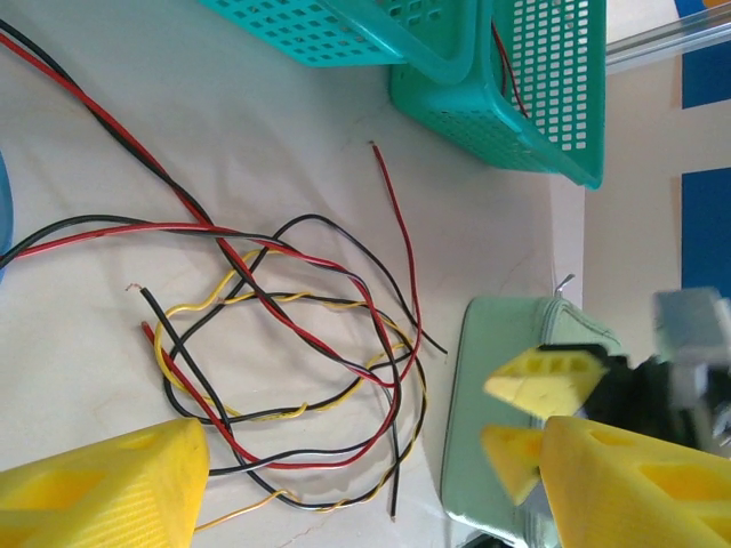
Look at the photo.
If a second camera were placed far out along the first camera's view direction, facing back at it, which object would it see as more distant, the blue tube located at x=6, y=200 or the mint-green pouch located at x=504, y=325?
The blue tube.
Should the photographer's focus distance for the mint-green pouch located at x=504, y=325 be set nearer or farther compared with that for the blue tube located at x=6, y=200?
Farther.
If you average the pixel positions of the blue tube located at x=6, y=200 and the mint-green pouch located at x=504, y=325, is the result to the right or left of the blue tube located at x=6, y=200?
Right.
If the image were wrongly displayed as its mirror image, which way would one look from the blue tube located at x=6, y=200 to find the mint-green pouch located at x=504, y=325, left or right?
Left.
